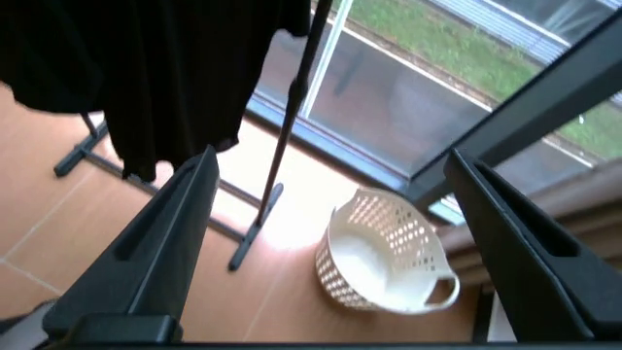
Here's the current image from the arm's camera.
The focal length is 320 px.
**In terms of distance from the camera, does pixel (291, 324) exceed pixel (254, 135)? Reply YES or NO.**
NO

**Depth to pixel (283, 314), please. In feet, please. Tell me briefly.**
3.8ft, roughly.

**Would pixel (78, 168) be more than 9ft from the camera in this shot? Reply YES or NO.**
NO

**What's the camera depth reading for pixel (280, 88) (feet)? Tell me briefly.**
Approximately 5.0ft.

